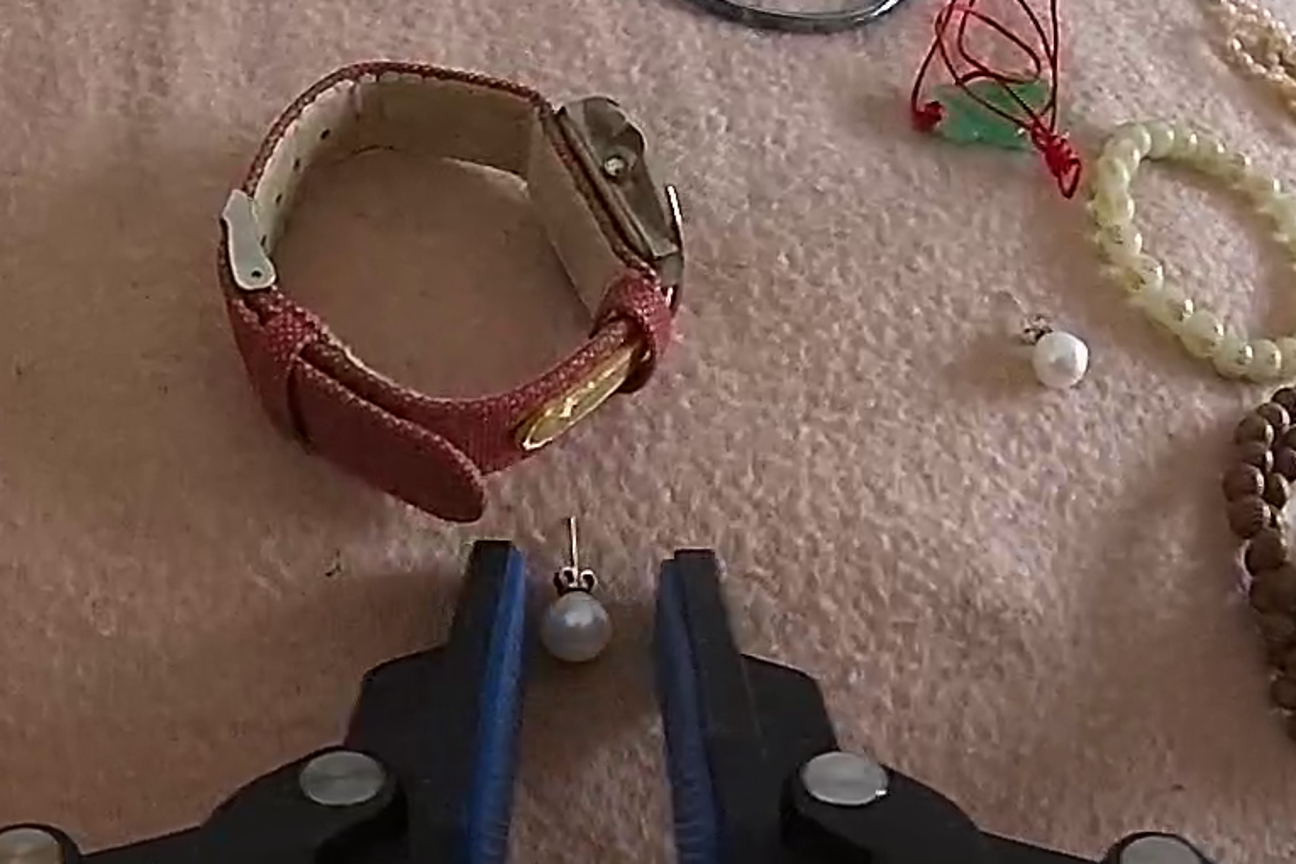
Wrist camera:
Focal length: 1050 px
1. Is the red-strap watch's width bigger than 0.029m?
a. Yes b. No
a
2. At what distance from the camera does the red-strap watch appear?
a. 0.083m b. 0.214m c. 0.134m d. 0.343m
c
